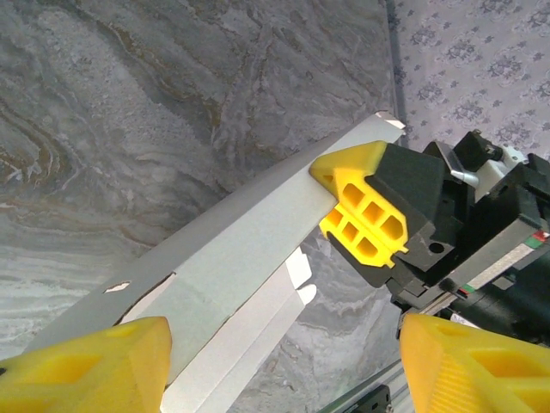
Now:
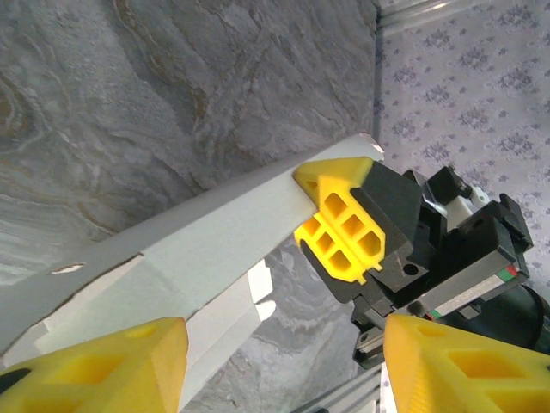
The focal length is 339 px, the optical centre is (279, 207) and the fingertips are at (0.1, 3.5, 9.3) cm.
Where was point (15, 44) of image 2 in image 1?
[42, 97]
